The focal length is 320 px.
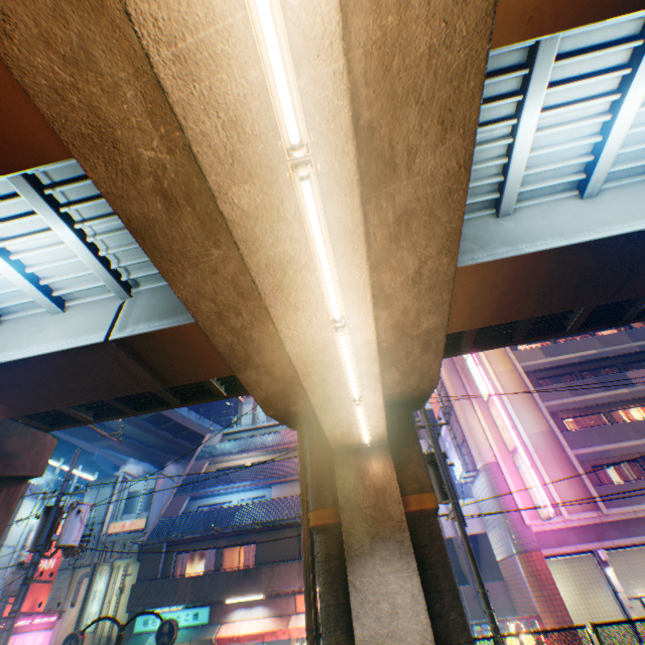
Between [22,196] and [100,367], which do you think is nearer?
[22,196]

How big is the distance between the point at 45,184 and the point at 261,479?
22.0 meters

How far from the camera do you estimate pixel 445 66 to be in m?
3.19

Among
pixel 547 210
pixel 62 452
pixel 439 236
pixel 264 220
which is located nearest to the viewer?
pixel 264 220

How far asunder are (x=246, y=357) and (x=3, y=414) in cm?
758

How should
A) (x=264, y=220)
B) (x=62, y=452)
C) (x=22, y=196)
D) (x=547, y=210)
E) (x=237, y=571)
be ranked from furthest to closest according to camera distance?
(x=62, y=452) → (x=237, y=571) → (x=547, y=210) → (x=22, y=196) → (x=264, y=220)

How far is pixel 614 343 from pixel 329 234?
28.5 meters

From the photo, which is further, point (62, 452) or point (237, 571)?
point (62, 452)

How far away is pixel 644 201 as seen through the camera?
6469mm

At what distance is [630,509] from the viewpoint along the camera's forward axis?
17.0m

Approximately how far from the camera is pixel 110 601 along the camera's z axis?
2061 centimetres

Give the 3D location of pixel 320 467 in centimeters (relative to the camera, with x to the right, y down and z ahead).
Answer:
(-4, 400, 891)

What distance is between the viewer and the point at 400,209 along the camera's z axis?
14.1ft

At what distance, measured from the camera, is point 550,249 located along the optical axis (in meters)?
6.16

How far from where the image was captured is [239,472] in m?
24.3

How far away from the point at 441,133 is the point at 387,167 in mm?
674

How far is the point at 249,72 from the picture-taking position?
102 inches

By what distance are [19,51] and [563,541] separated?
2491cm

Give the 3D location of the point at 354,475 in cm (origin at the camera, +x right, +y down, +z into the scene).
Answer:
(82, 393, 830)

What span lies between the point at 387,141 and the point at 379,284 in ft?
7.12

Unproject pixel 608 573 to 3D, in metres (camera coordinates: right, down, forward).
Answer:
(14.00, 12.32, 15.80)

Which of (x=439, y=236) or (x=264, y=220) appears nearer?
(x=264, y=220)

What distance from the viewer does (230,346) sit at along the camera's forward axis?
6.08 metres
